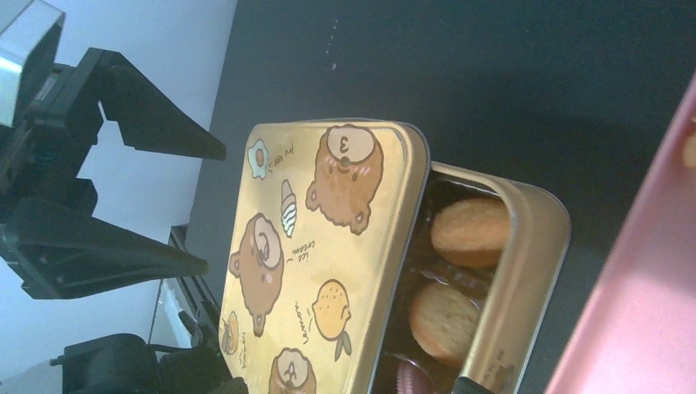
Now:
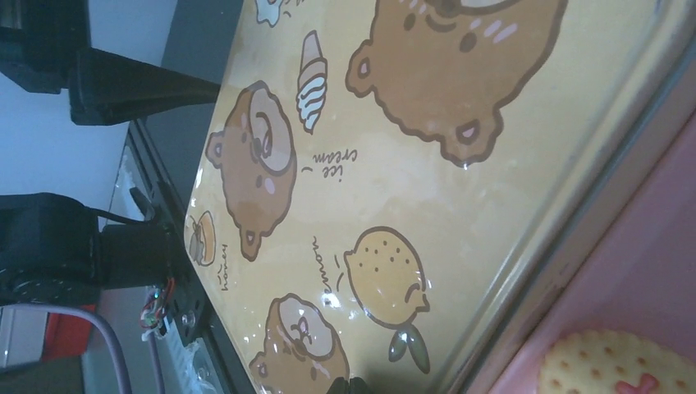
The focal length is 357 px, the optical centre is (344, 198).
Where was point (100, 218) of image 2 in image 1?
[157, 352]
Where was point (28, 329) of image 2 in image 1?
out of view
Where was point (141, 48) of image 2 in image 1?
[177, 177]
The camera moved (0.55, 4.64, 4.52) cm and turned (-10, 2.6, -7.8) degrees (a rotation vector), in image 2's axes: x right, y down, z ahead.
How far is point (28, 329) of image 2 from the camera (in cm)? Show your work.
Match in image 1: out of view, so can't triangulate
Depth ≈ 57.4 cm
